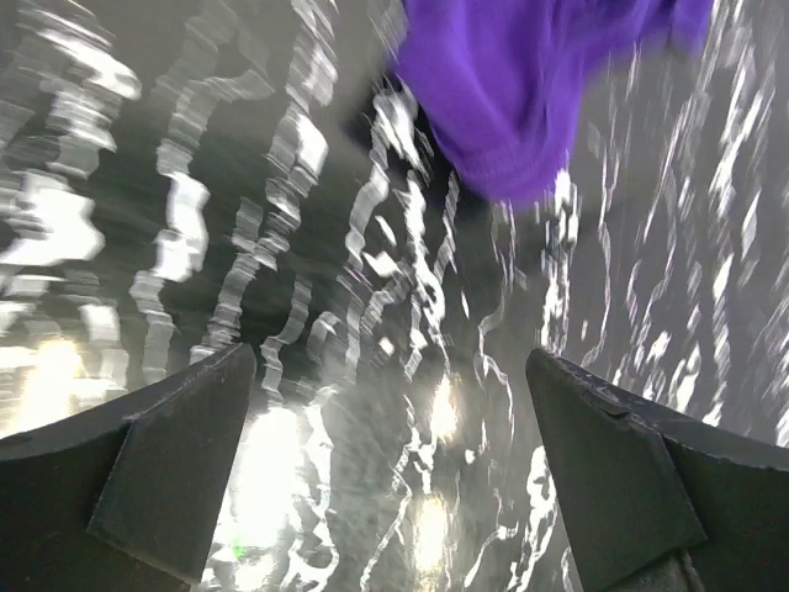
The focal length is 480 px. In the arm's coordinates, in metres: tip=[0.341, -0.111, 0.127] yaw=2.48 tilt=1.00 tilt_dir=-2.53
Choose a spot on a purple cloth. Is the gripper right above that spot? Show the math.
Purple cloth: pixel (497, 70)
Going straight down, the gripper lands at: (300, 350)
Error right in the image ≈ 0.100 m
Error up in the image ≈ 0.159 m
Image right, in the arm's axes = (cos(yaw), sin(yaw)) = (cos(2.48), sin(2.48)) = (-0.789, 0.614)
Image up, in the arm's axes = (-sin(yaw), cos(yaw)) = (-0.614, -0.789)
Move = error right * image right + error up * image up = 0.100 * (-0.789, 0.614) + 0.159 * (-0.614, -0.789) = (-0.177, -0.064) m
Target = tip + move = (0.341, -0.111) + (-0.177, -0.064) = (0.164, -0.175) m
Distance to move = sqrt((-0.177)^2 + (-0.064)^2) = 0.188 m
Lined up (within 0.02 m)? 0.188 >= 0.02, so no
